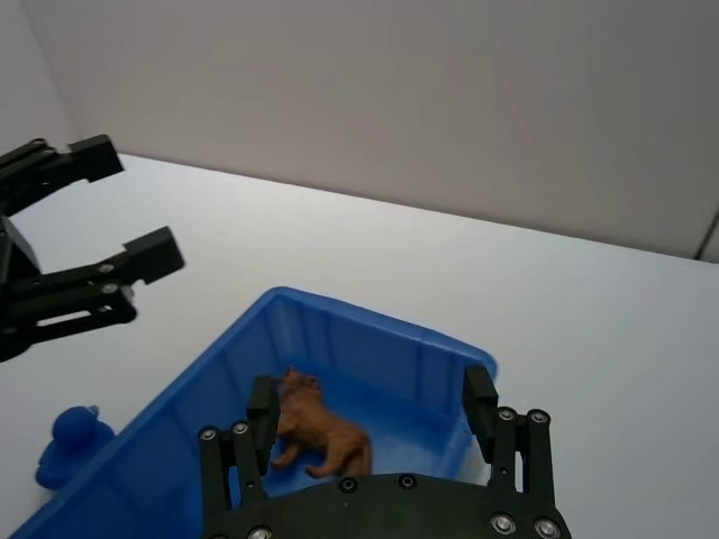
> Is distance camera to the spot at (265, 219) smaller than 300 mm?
no
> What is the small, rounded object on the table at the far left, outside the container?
It looks like a toy duck.
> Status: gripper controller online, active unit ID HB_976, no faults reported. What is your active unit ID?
My active unit ID is HB_976.
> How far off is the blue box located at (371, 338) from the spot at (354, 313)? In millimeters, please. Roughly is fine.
approx 21 mm
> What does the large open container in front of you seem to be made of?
It seems to be made of plastic.
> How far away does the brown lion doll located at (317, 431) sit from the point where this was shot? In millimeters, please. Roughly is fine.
Estimated at 295 mm.
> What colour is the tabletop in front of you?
White
